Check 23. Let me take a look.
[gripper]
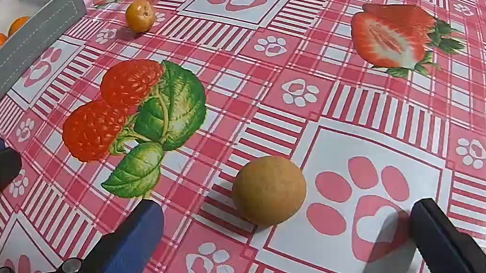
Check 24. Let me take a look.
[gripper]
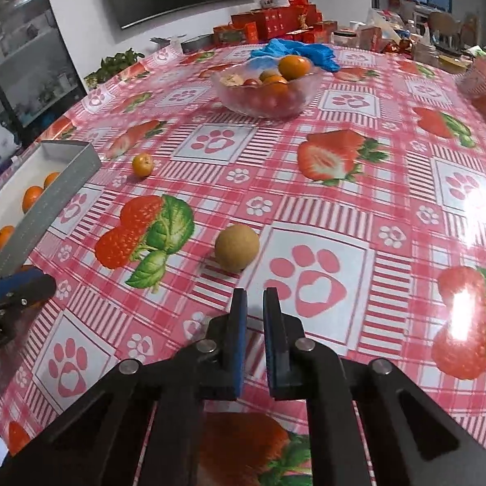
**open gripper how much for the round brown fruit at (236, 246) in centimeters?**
Edge to edge, the round brown fruit at (236, 246) spans 2.9 centimeters.

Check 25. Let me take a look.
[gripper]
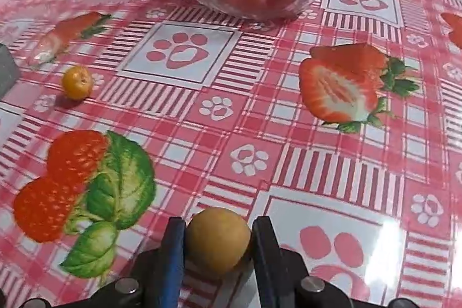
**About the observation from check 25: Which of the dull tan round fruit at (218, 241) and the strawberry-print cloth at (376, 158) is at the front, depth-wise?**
Measured from the camera, the closer of the dull tan round fruit at (218, 241) and the strawberry-print cloth at (376, 158) is the dull tan round fruit.

